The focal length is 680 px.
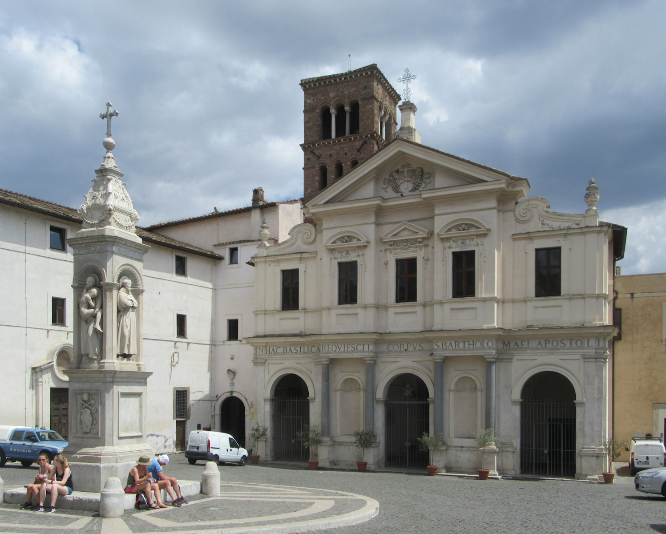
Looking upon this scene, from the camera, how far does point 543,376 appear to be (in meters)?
25.5

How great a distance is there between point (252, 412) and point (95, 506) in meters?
18.0

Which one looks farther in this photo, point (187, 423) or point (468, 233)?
point (187, 423)

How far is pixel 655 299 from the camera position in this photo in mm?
30516

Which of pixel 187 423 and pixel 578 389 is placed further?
pixel 187 423

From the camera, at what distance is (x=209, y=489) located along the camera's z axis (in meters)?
14.3

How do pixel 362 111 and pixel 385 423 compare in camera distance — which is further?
pixel 362 111

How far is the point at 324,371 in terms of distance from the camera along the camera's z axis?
84.4 feet

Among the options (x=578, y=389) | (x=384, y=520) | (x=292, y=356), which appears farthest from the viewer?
(x=292, y=356)

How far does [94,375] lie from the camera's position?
520 inches

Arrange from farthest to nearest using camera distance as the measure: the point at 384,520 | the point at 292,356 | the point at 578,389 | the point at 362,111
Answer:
the point at 362,111 > the point at 292,356 > the point at 578,389 > the point at 384,520

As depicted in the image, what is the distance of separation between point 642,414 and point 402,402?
12.2 metres

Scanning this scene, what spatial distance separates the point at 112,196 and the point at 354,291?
13.2m

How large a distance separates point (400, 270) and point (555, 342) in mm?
6072

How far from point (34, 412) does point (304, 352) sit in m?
10.00

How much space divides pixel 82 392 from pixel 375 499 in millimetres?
7134

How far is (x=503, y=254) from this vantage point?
2369cm

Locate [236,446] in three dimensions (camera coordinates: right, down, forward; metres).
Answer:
(-3.77, 7.03, 26.77)

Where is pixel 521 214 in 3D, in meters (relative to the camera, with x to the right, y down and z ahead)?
(6.56, -1.82, 23.72)

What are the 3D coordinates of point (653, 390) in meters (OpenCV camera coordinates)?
(14.04, 5.38, 29.86)

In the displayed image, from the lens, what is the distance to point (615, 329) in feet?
72.3

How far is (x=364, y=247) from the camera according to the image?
25.7 metres

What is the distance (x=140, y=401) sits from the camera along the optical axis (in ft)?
45.5
